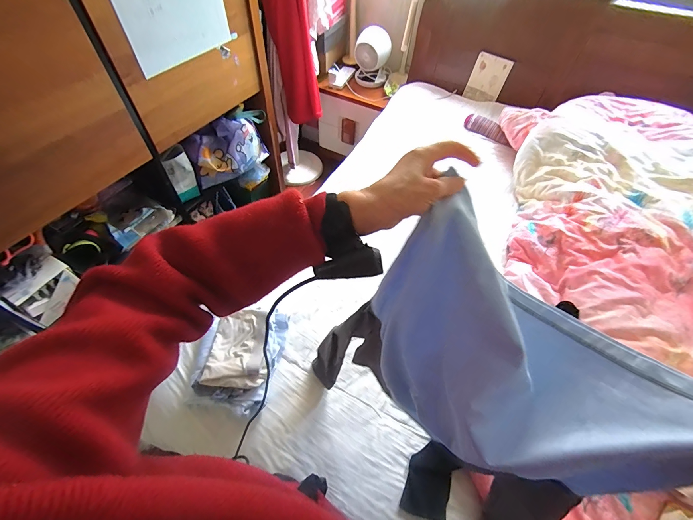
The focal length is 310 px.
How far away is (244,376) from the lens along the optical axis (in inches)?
29.97

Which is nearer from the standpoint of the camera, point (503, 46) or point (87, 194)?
point (87, 194)

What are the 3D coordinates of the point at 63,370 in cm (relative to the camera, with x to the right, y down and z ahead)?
(-17.8, 7.0, 19.2)

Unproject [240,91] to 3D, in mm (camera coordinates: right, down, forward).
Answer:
(-464, -735, 1331)

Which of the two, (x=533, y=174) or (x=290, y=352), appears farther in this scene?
(x=533, y=174)

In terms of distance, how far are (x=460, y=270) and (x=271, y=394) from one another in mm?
648

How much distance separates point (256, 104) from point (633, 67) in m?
1.830

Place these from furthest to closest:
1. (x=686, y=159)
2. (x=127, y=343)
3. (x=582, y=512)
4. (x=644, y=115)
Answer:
1. (x=644, y=115)
2. (x=686, y=159)
3. (x=582, y=512)
4. (x=127, y=343)

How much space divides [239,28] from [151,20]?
38.1 centimetres

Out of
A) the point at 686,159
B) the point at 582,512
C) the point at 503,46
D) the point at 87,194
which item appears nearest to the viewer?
the point at 582,512

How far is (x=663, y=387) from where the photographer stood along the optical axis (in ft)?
0.949

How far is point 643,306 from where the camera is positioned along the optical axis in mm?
827

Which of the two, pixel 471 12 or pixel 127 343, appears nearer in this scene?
pixel 127 343

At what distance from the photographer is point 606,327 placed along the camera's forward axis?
2.628 ft

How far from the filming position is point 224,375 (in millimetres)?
759

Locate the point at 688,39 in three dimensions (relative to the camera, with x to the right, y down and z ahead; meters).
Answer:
(1.511, -0.975, 1.351)

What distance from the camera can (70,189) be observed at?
931mm

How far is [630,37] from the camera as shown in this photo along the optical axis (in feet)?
4.626

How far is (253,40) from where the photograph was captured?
1298 millimetres

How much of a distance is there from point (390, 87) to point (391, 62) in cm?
24.6

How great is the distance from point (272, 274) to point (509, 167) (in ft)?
5.000

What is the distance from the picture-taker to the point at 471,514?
66.4cm

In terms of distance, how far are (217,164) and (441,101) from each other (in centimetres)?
125.9
